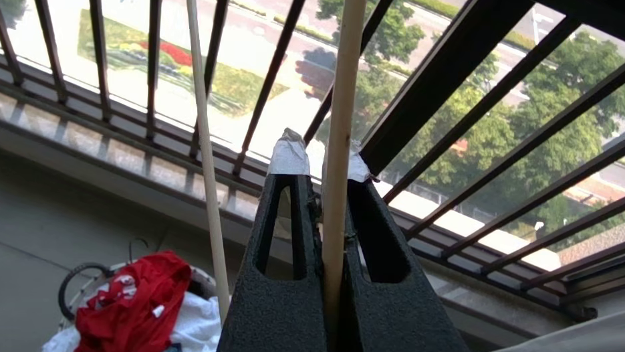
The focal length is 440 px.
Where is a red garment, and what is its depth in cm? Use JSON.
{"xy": [119, 327], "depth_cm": 83.6}
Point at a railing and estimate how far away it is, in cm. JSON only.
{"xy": [479, 248], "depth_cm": 122.0}
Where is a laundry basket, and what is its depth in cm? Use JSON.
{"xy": [203, 285], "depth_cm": 102.7}
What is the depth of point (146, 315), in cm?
86.7
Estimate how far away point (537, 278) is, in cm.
119.0
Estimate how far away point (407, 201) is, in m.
1.15
